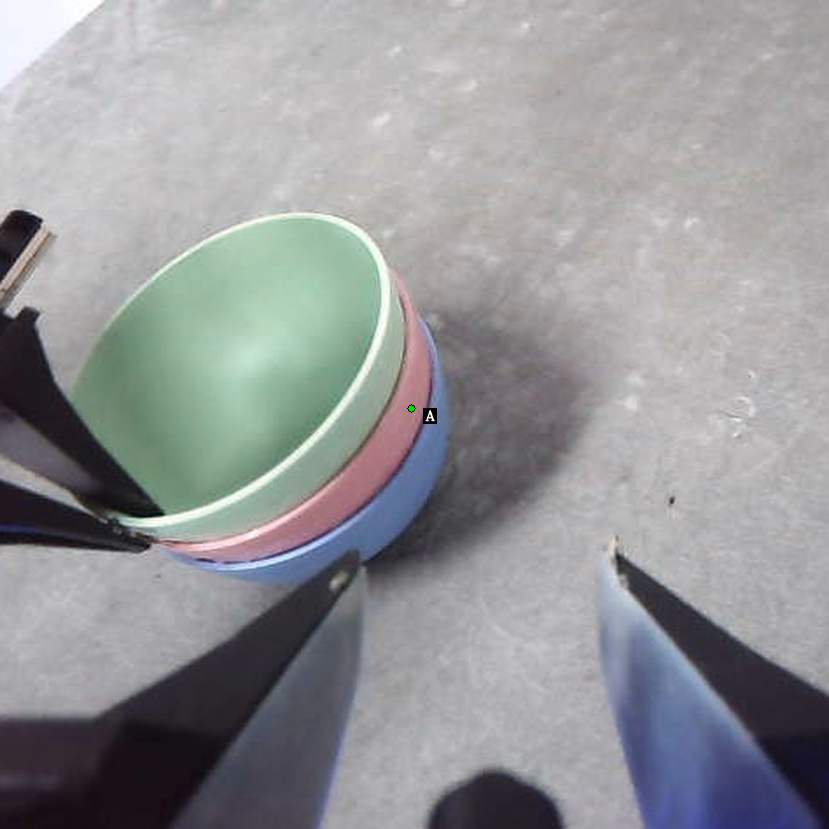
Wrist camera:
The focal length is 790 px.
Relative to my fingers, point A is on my left.
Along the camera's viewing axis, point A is 30.4 centimeters out.
